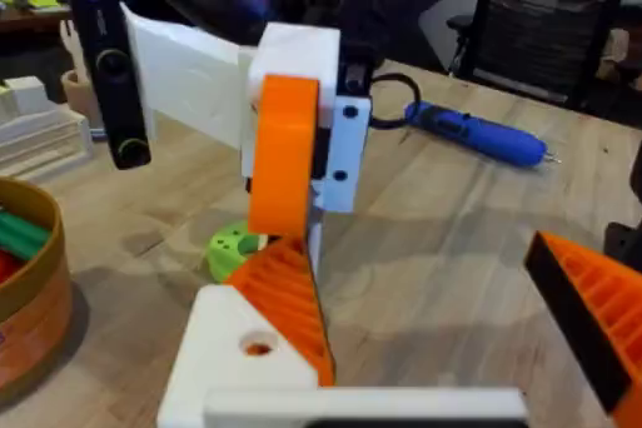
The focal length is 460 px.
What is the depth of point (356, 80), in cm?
22.1
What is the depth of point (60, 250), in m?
0.28
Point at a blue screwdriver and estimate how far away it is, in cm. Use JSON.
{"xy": [508, 144], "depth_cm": 62.3}
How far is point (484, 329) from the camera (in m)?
0.39
